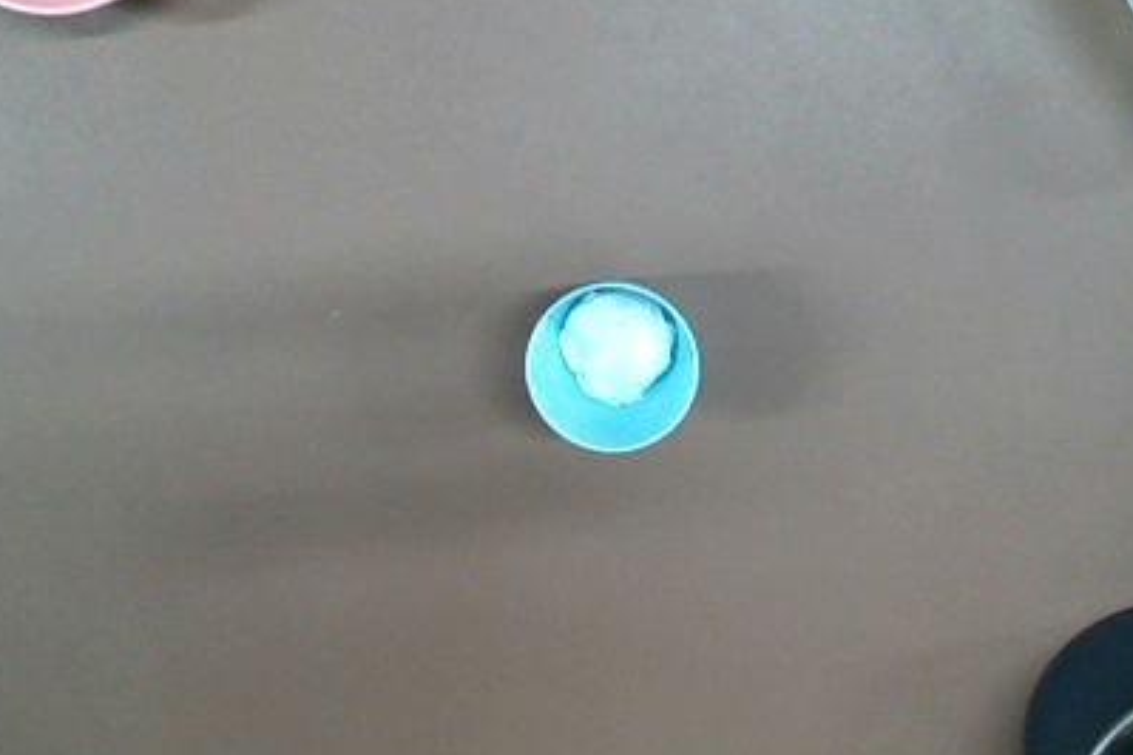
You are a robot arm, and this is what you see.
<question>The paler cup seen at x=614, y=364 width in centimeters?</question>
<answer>8.5 centimetres.</answer>
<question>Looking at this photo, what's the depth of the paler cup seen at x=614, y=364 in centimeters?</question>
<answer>54.6 centimetres.</answer>
